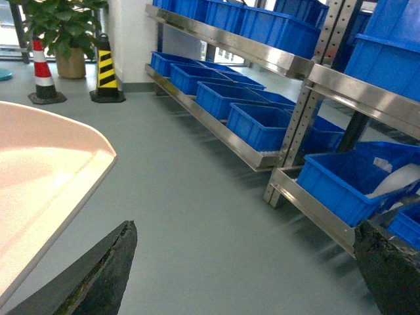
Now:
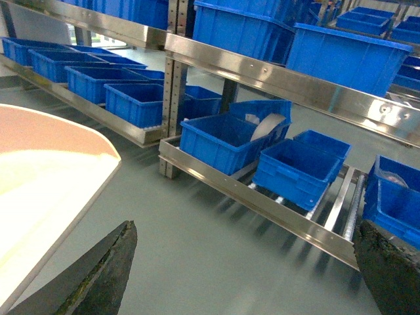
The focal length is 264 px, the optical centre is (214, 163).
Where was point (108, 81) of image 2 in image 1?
[234, 100]
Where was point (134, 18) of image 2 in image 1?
[280, 45]
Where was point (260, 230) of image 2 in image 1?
[371, 296]
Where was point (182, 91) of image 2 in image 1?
[311, 123]
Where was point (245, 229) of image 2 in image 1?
[351, 289]
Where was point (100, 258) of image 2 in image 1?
on the gripper
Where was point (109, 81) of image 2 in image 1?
[235, 100]
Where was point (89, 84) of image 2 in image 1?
[216, 100]
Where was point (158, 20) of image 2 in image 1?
[303, 49]
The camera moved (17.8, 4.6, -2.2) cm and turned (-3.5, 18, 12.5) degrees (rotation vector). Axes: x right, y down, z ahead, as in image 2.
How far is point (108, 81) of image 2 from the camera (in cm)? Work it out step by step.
Same point in image 1: (234, 100)
Lens distortion: small
Corrected for the turn = (234, 100) rotated by (3.5, -18, -12.5) degrees = (133, 87)
Shift in x = 133 - 108 = 25 px
Pixels from centre = 133 - 214 = -81 px
Depth = (focal length · move right - pixels from centre · move ahead) / shift = (264 · 17.8 - (-81) · (-2.2)) / 25 = (4699.2 - 178.2) / 25 = 4521 / 25 = 180.8 cm
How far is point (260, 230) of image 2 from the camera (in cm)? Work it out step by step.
Same point in image 1: (371, 296)
Lens distortion: small
Corrected for the turn = (371, 296) rotated by (3.5, -18, -12.5) degrees = (291, 238)
Shift in x = 291 - 260 = 31 px
Pixels from centre = 291 - 214 = 77 px
Depth = (focal length · move right - pixels from centre · move ahead) / shift = (264 · 17.8 - 77 · (-2.2)) / 31 = (4699.2 - (-169.4)) / 31 = 4868.6 / 31 = 157.1 cm
